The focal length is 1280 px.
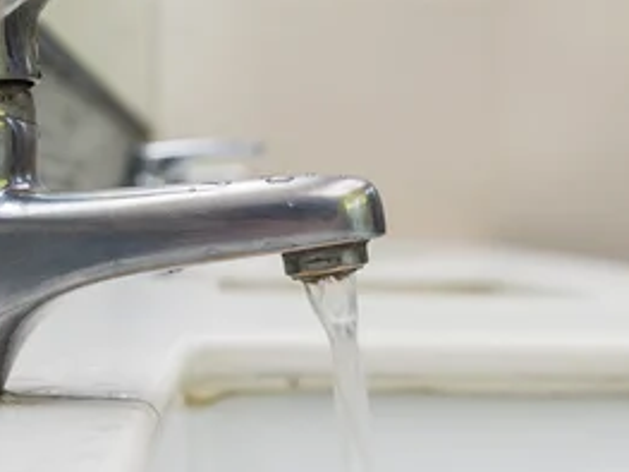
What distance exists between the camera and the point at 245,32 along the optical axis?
6.54ft

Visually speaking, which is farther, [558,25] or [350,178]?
[558,25]

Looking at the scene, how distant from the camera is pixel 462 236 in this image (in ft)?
6.57

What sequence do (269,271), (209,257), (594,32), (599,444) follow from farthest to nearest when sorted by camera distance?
(594,32) > (269,271) > (599,444) > (209,257)

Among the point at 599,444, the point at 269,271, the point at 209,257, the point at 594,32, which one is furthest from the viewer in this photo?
the point at 594,32

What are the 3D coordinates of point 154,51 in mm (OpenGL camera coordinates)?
(-242, 278, -1915)

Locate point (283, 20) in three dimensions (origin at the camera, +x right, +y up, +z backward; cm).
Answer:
(-5, 33, -199)

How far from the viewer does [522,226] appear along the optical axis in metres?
1.98

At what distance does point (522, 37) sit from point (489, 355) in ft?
4.89

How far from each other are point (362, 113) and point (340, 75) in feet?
0.22

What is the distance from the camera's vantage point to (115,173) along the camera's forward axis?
61.8 inches

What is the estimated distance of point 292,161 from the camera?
200 centimetres

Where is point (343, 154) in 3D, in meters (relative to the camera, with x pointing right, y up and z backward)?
(0.04, 0.13, -2.00)

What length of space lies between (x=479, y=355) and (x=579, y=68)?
147 cm

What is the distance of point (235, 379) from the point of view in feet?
1.77

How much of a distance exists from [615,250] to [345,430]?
1.63 m

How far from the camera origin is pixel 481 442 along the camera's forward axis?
0.54 m

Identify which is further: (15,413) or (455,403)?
(455,403)

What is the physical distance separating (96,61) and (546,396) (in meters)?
0.81

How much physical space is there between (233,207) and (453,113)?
1664 mm

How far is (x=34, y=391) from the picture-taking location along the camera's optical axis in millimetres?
411

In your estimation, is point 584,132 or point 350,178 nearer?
point 350,178

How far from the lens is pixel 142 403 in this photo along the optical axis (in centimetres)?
40
